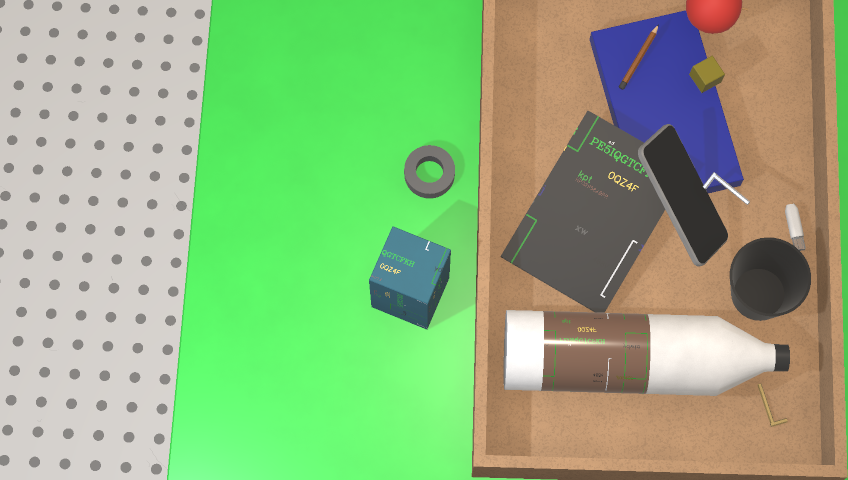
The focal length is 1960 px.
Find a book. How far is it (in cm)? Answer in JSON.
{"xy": [589, 216], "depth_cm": 221.9}
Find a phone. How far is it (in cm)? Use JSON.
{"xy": [683, 194], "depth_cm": 219.1}
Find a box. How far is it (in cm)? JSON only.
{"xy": [666, 92], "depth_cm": 226.6}
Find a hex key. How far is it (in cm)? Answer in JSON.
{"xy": [725, 185], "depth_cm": 220.5}
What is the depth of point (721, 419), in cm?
219.0
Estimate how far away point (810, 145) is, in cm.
227.7
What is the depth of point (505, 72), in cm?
230.0
